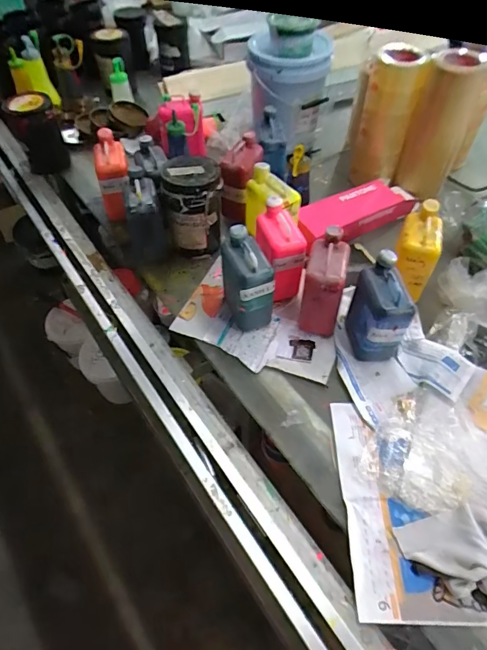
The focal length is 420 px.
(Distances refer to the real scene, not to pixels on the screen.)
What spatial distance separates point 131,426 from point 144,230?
2.839ft

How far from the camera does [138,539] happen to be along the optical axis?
141.1 cm

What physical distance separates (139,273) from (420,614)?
126.5cm

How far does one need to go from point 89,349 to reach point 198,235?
72.7 centimetres

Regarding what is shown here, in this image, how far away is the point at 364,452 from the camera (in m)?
0.628

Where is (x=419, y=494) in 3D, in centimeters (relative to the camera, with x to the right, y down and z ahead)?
(24.4, 23.5, 58.8)

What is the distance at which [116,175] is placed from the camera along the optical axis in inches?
32.56

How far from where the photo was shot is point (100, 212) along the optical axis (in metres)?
0.930

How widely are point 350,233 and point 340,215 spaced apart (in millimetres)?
50

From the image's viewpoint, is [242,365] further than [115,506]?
No

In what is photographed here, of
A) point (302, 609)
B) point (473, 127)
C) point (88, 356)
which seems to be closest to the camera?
point (302, 609)

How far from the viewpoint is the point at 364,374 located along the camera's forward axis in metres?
0.718

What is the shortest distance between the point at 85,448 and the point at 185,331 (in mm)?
972

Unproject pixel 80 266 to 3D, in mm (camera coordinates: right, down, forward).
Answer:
(-311, -112, 810)

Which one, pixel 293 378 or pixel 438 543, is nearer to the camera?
pixel 438 543

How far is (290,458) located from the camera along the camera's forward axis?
2.066 ft

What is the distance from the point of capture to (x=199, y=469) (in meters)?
0.594

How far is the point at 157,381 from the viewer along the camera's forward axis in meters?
0.671

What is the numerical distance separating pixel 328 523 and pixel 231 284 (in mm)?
710

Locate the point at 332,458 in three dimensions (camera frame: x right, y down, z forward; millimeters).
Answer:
(132, 198, 629)

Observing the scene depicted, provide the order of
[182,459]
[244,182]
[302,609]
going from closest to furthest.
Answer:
[302,609] < [182,459] < [244,182]

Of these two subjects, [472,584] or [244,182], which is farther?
[244,182]

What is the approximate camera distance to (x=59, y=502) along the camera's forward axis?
4.827 feet
